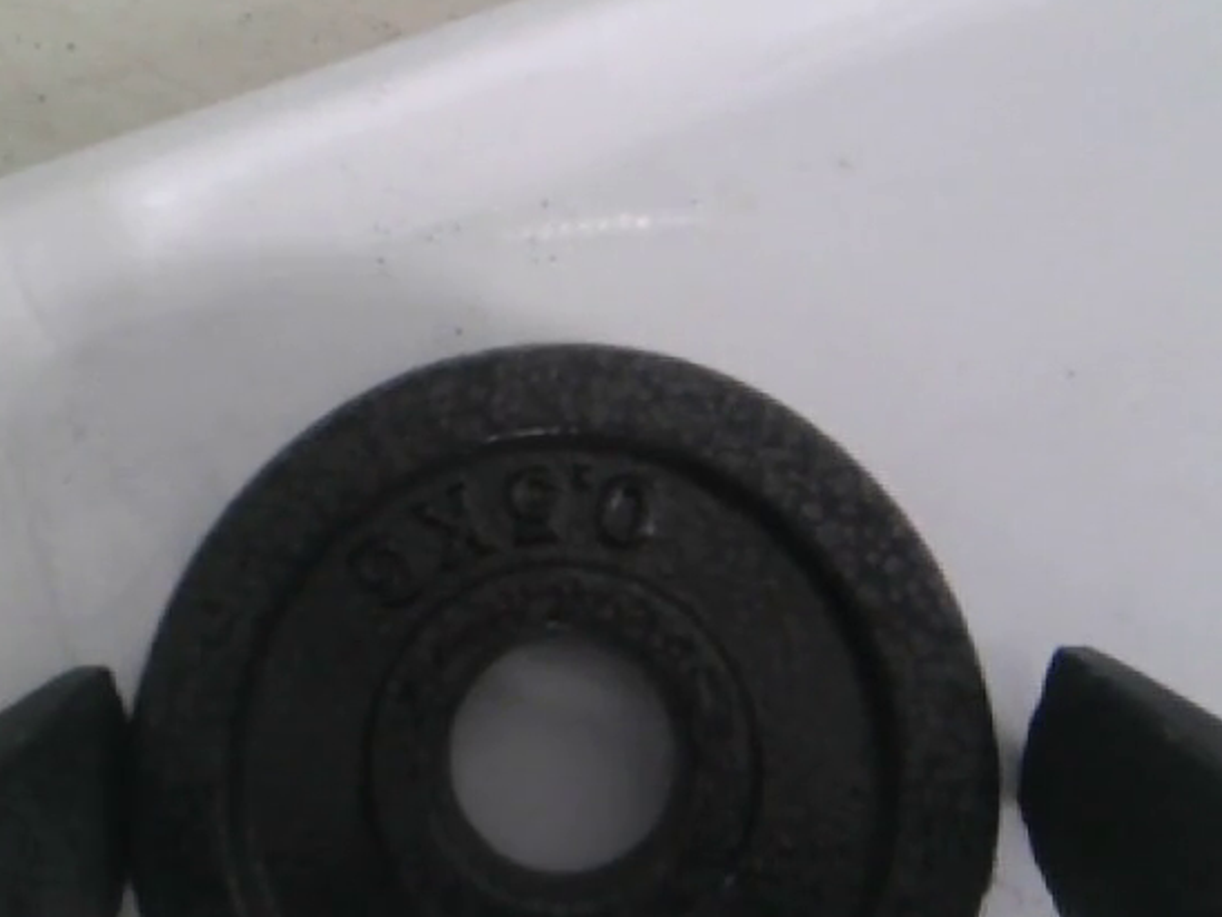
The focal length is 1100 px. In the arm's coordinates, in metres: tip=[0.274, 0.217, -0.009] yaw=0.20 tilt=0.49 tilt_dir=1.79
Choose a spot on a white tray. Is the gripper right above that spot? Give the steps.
White tray: pixel (873, 257)
Spot straight below the gripper: (592, 760)
Error right in the image ≈ 0.032 m
Error up in the image ≈ 0.059 m
Image right, in the arm's axes = (cos(yaw), sin(yaw)) = (cos(0.20), sin(0.20)) = (0.980, 0.199)
Image up, in the arm's axes = (-sin(yaw), cos(yaw)) = (-0.199, 0.980)
Move = error right × image right + error up × image up = 0.032 × (0.980, 0.199) + 0.059 × (-0.199, 0.980) = (0.020, 0.064) m
Target = tip + move = (0.274, 0.217) + (0.020, 0.064) = (0.294, 0.281) m
Distance to move = √(0.020² + 0.064²) = 0.067 m
Lined up (within 0.02 m)? 0.067 ≥ 0.02, so no
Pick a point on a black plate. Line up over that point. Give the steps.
Black plate: pixel (563, 746)
Spot straight below the gripper: (592, 760)
Error right in the image ≈ -0.004 m
Error up in the image ≈ 0.002 m
Image right, in the arm's axes = (cos(yaw), sin(yaw)) = (cos(0.20), sin(0.20)) = (0.980, 0.199)
Image up, in the arm's axes = (-sin(yaw), cos(yaw)) = (-0.199, 0.980)
Move = error right × image right + error up × image up = -0.004 × (0.980, 0.199) + 0.002 × (-0.199, 0.980) = (-0.004, 0.001) m
Target = tip + move = (0.274, 0.217) + (-0.004, 0.001) = (0.270, 0.218) m
Distance to move = √((-0.004)² + 0.001²) = 0.004 m
Lined up to begin with (within 0.02 m)? 0.004 < 0.02, so yes
